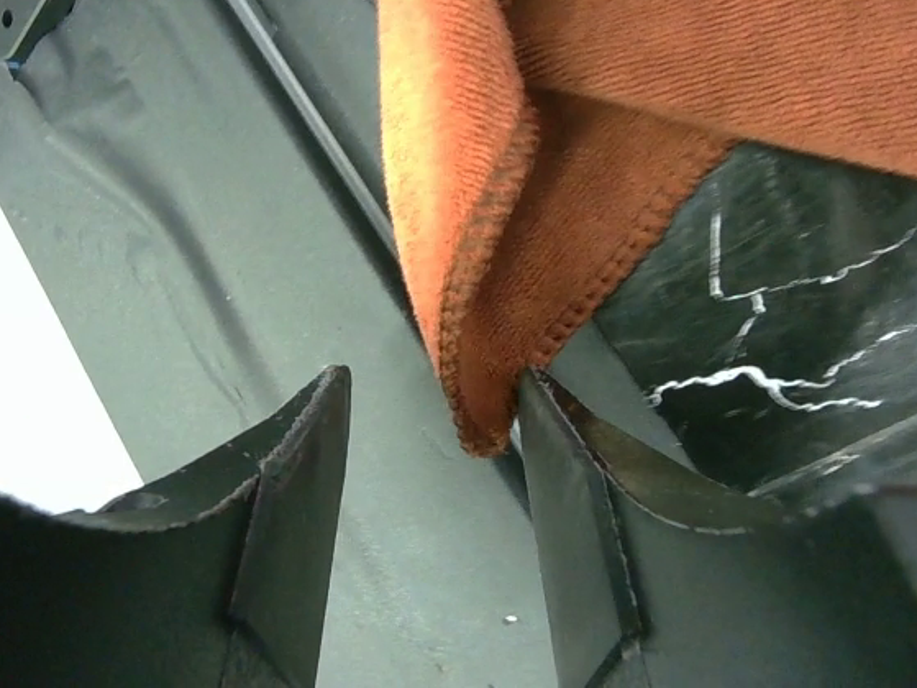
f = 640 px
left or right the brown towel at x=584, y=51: Right.
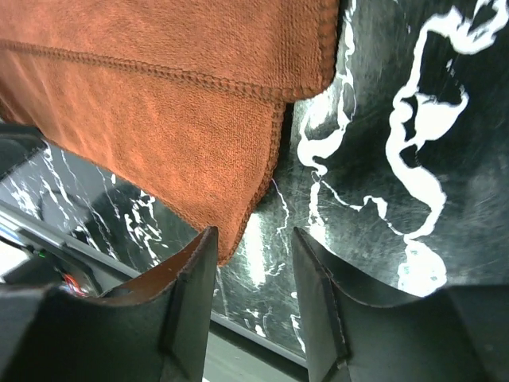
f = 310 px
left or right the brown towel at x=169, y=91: Left.
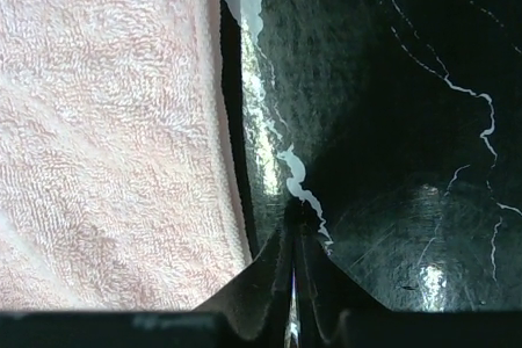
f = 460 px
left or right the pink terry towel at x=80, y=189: Left.
